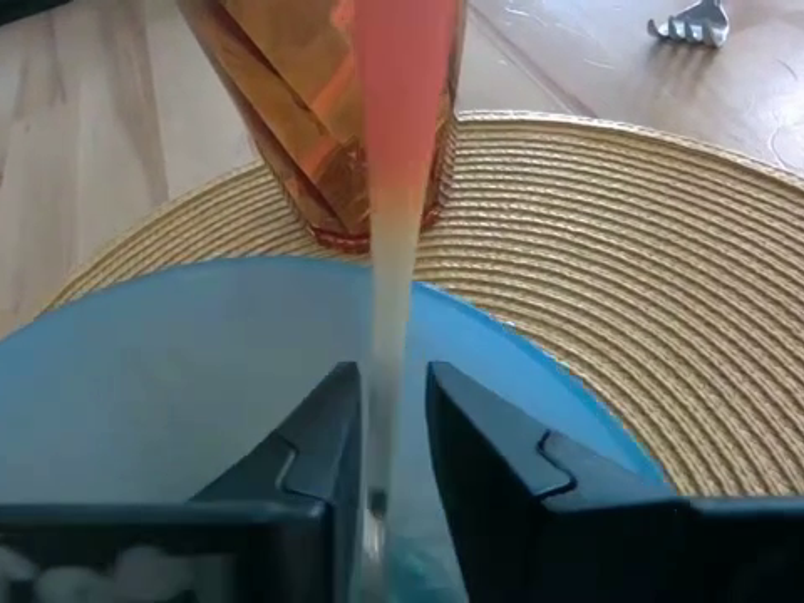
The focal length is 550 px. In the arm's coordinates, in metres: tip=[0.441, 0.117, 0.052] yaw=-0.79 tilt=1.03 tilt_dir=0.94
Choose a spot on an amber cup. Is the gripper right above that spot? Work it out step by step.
Amber cup: at (275, 42)
Where the gripper would land: (439, 488)
Error right in the picture ≈ -0.021 m
Error up in the picture ≈ 0.078 m
Picture right, in the arm's axes = (cos(yaw), sin(yaw)) = (cos(-0.79), sin(-0.79)) = (0.704, -0.710)
Picture up, in the arm's axes = (-sin(yaw), cos(yaw)) = (0.710, 0.704)
Move = error right × picture right + error up × picture up = -0.021 × (0.704, -0.710) + 0.078 × (0.710, 0.704) = (0.041, 0.070) m
Goal = tip + move = (0.441, 0.117) + (0.041, 0.070) = (0.482, 0.187) m
Distance to move = √(0.041² + 0.070²) = 0.081 m
Lined up (within 0.02 m)? 0.081 ≥ 0.02, so no
